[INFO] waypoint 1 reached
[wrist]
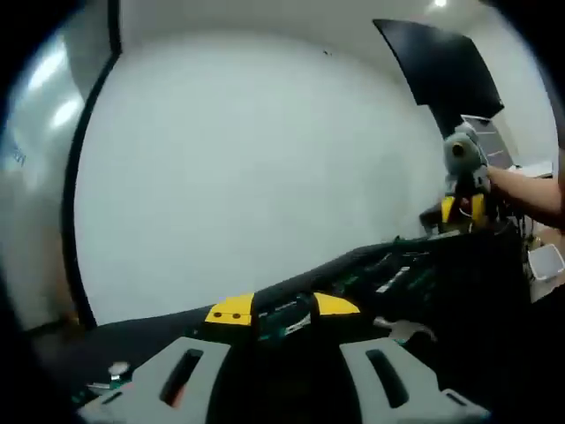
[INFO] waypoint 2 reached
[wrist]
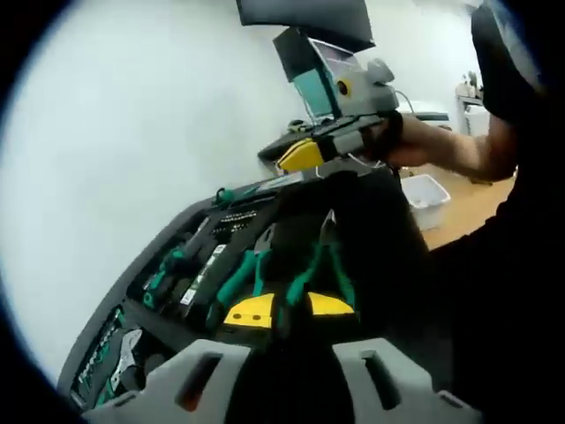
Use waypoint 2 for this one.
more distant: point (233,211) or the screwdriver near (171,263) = point (233,211)
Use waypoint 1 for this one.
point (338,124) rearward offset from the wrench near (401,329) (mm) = 813
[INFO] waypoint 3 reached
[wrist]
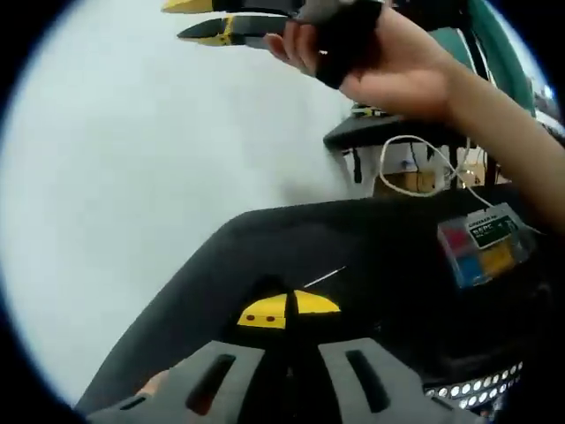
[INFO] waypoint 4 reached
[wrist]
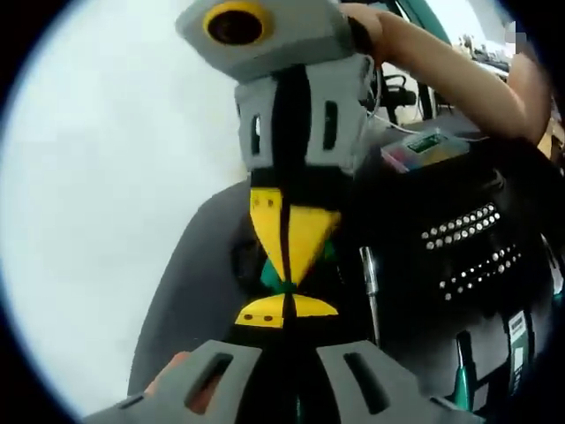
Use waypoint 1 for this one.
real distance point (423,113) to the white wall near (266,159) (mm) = 2365
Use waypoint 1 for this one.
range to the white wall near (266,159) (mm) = 740
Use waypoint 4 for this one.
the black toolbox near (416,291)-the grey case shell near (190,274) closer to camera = black toolbox
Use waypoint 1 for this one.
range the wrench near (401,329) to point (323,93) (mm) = 1213
